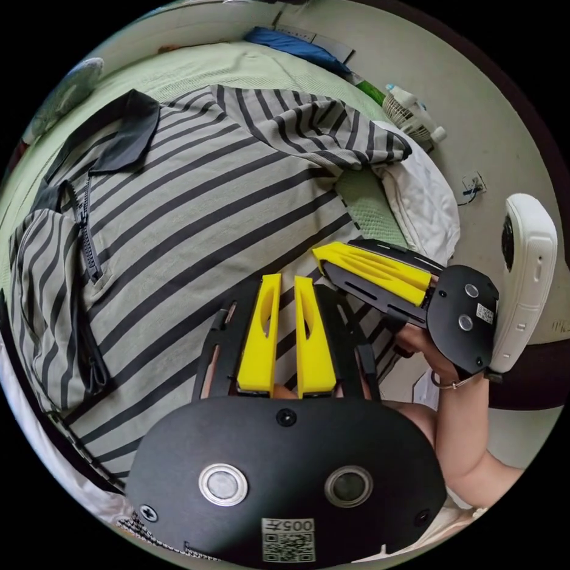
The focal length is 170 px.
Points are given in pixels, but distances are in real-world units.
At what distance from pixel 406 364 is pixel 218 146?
1.518 metres

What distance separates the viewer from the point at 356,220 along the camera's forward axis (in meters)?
0.220

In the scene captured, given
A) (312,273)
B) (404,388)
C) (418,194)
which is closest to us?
(312,273)

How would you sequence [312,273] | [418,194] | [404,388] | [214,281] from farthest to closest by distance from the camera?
[404,388] → [418,194] → [312,273] → [214,281]

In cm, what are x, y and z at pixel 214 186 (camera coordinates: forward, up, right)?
(15.8, 10.6, -7.7)

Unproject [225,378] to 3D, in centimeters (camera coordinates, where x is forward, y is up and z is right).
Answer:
(6.2, -3.9, -2.5)

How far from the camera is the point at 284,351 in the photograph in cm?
16.8

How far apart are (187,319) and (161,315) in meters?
0.027

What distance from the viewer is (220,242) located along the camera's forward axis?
0.157 metres

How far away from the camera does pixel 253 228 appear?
0.167 m

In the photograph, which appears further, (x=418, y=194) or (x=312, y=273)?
(x=418, y=194)

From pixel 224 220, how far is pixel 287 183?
82mm

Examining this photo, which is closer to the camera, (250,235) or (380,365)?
(250,235)

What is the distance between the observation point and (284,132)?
0.600 ft

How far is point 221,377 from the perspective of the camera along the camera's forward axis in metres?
0.062

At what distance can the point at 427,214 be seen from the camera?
0.273 m

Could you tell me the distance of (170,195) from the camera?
146 mm

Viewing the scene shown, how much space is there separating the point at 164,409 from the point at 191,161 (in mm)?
282

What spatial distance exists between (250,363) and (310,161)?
0.730ft

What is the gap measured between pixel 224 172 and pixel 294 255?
124 mm

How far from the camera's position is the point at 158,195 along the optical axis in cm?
14.3

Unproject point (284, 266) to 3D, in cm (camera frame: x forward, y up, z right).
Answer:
(17.4, 1.9, -0.1)
